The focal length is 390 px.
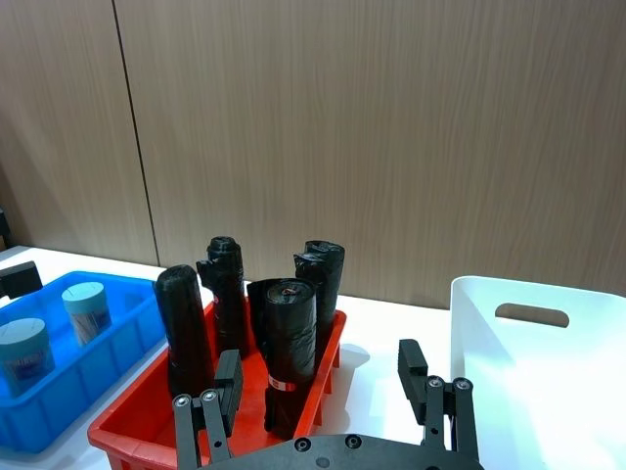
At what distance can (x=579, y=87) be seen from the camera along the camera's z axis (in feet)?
1.495

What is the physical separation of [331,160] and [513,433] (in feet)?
1.347

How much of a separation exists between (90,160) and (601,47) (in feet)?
2.646

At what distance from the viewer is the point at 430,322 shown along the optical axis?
0.578 metres

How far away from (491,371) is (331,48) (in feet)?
1.549

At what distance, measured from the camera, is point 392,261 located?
0.611 meters

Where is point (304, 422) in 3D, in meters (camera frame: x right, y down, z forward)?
(-0.005, 0.157, 0.323)

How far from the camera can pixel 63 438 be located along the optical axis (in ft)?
1.277

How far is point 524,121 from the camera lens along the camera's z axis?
48.6cm

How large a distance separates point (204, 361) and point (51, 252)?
645 millimetres

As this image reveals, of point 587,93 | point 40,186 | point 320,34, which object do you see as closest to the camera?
point 587,93

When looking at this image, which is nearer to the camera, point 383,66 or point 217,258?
point 217,258

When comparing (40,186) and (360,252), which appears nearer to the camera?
(360,252)

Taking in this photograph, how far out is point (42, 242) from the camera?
0.847 meters

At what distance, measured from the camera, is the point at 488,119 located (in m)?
0.498

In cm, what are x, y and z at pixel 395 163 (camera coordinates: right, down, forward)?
(12.2, -10.4, 55.5)

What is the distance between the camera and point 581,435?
0.386 metres

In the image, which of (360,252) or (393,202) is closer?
(393,202)

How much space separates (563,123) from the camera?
0.473m

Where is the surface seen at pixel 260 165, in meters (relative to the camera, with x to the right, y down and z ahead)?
(-0.081, -0.112, 0.623)

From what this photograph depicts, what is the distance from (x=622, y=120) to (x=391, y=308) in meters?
0.387

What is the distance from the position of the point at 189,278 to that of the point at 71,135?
0.535 m

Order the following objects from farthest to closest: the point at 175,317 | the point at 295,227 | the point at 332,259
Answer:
the point at 295,227 > the point at 332,259 > the point at 175,317
